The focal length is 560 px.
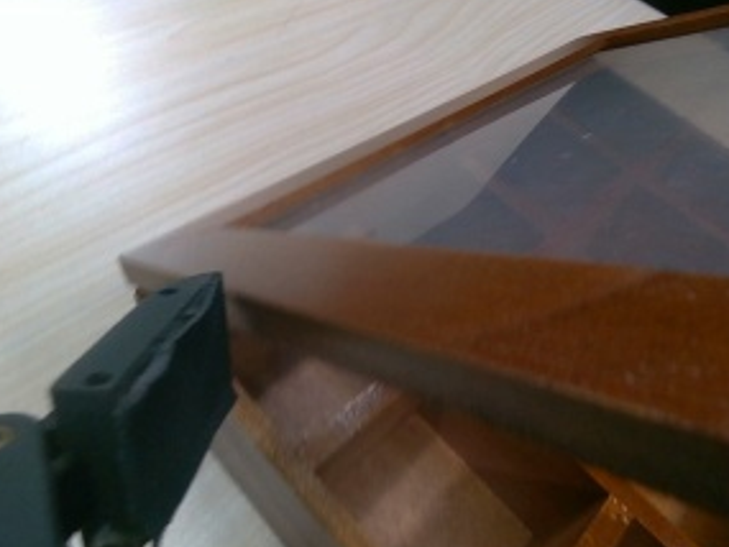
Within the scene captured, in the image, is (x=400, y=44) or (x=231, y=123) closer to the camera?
(x=231, y=123)

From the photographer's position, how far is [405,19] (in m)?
0.38

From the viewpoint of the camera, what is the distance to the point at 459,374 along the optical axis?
0.240 ft

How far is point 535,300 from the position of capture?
77 millimetres

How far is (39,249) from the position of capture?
218 millimetres

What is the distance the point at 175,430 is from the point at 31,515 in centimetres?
2.4

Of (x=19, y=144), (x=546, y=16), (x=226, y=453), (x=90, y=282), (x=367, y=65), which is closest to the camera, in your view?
(x=226, y=453)

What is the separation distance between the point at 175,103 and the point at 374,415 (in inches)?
7.44

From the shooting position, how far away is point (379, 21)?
1.217ft

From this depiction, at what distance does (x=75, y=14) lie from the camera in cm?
31.0

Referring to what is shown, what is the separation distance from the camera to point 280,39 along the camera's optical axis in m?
0.34

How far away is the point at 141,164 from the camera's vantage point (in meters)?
0.25

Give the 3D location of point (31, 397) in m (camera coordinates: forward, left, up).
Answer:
(0.184, 0.109, -0.041)

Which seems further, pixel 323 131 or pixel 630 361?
pixel 323 131

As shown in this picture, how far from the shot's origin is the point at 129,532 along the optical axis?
0.231 feet

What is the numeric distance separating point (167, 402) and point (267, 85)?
26.0 cm

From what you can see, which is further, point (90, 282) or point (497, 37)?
point (497, 37)

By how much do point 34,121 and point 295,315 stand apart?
0.22m

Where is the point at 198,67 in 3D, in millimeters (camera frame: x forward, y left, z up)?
(303, 90, 112)

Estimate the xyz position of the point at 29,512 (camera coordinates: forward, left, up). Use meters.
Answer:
(0.056, 0.033, -0.024)

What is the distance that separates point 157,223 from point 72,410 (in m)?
0.18

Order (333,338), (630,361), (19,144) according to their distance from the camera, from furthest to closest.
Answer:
1. (19,144)
2. (333,338)
3. (630,361)

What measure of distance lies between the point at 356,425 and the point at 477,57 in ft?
0.91
